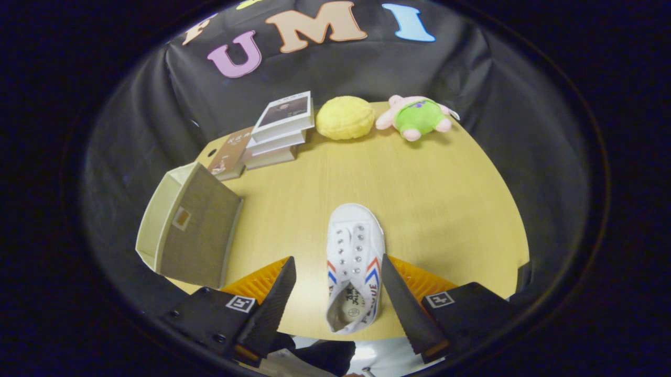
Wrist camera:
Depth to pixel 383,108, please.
580 mm
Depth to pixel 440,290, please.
76 mm
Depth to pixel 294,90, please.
648 mm
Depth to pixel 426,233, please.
280 mm
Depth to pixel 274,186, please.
419 mm
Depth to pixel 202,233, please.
256 mm
